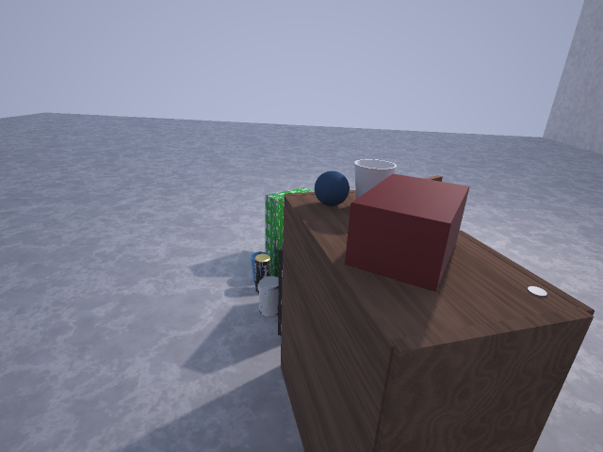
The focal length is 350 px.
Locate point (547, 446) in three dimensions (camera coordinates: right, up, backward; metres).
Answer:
(0.520, -0.466, -0.741)

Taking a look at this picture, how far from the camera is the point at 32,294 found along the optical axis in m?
1.16

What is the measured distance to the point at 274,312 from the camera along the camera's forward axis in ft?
3.57

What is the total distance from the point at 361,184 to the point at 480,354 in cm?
36.0

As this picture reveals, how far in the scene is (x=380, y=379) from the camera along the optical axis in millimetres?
354

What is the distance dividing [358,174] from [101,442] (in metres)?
0.74

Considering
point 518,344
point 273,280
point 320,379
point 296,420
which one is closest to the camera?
point 518,344

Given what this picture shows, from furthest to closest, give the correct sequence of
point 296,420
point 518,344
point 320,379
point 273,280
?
point 273,280 > point 296,420 > point 320,379 > point 518,344

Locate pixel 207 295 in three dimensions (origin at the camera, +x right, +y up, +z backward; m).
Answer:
(-0.319, -0.236, -1.194)

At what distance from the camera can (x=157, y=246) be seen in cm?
151.0

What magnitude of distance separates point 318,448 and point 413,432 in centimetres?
28.9

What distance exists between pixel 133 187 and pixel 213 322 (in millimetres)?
1517

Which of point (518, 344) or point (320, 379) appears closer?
point (518, 344)

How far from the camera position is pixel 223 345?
97.9 cm

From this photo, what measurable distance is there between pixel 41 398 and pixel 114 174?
6.553 ft

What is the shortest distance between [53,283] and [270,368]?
0.86 metres

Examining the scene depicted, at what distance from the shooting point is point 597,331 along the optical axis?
109.6cm

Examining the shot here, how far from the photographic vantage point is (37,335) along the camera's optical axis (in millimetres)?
984

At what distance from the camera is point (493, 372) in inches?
14.66

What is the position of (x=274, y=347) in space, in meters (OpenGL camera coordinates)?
(-0.075, -0.338, -0.980)

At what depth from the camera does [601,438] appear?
0.76 meters

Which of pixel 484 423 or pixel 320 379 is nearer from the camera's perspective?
pixel 484 423
